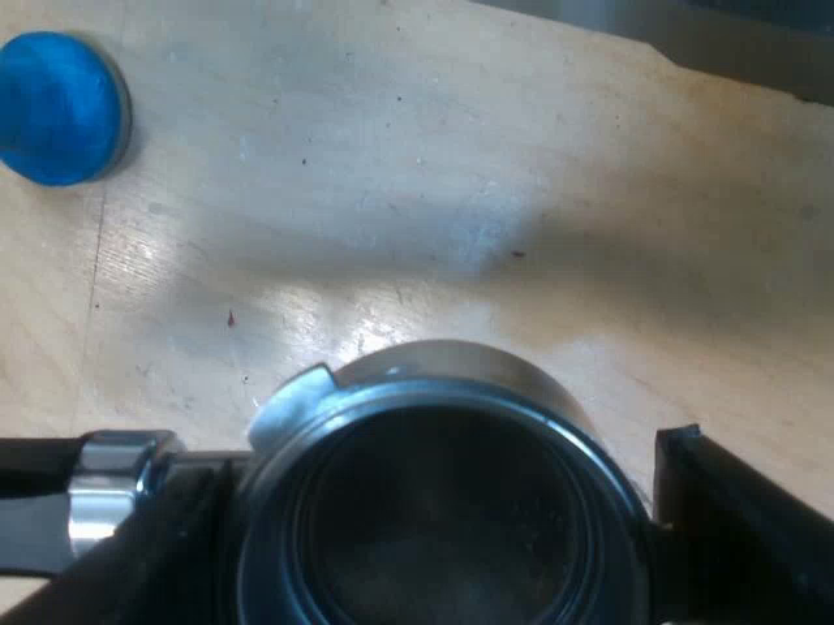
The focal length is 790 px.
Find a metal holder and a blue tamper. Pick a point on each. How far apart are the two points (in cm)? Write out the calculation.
Metal holder: pixel (443, 521), depth: about 12.9 cm
Blue tamper: pixel (59, 107), depth: about 25.1 cm
Gap in the image plane: about 15.5 cm
Depth gap = 25.1 - 12.9 = 12.2 cm
Straight-line distance = sqrt(gap in the image plane^2 + depth gap^2) = sqrt(15.5^2 + 12.2^2) = 19.7 cm
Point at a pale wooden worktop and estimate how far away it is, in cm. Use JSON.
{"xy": [391, 169], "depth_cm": 25.5}
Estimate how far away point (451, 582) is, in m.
0.129
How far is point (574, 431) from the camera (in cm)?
10.0
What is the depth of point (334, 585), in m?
0.128
